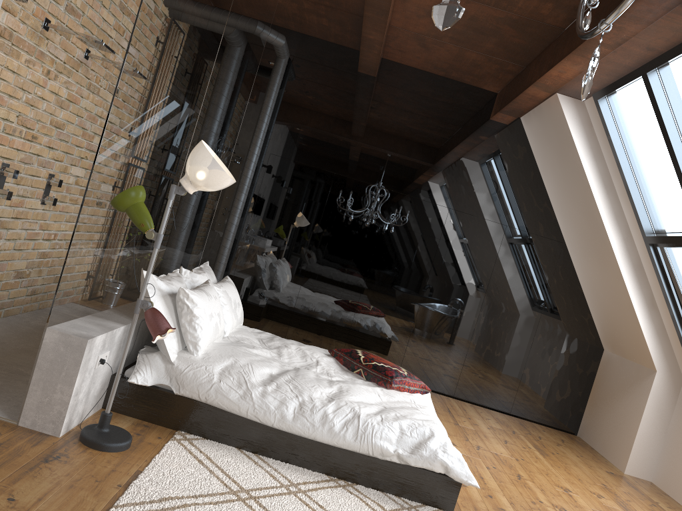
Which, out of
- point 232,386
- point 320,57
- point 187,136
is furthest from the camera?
point 320,57

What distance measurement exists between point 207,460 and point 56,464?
74 cm

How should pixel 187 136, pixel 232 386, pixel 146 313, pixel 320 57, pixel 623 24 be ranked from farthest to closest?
1. pixel 320 57
2. pixel 187 136
3. pixel 623 24
4. pixel 232 386
5. pixel 146 313

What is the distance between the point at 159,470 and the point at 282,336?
3.77 m

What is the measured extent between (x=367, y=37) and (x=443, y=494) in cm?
390

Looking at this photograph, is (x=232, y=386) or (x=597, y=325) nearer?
(x=232, y=386)

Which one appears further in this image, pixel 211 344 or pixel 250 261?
pixel 250 261

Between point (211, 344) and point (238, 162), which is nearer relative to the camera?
point (211, 344)

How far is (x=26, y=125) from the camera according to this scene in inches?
159

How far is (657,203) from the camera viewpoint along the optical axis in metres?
4.96

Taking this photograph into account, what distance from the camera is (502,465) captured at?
4.59 metres

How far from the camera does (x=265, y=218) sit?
6528 millimetres

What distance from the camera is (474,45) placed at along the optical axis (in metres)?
5.38

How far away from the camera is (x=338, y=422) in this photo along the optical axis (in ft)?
11.0

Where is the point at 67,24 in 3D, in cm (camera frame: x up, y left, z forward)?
(163, 192, 415)

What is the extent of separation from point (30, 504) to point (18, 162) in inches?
103

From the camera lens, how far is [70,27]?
4200 millimetres

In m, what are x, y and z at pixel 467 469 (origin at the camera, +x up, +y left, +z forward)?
(-1.19, -0.70, 3.29)

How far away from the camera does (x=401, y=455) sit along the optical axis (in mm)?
3309

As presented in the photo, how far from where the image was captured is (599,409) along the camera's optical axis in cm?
629

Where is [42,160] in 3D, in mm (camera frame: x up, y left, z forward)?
(705, 2202, 4354)

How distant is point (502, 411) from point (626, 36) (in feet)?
13.9

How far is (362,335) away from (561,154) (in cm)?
279
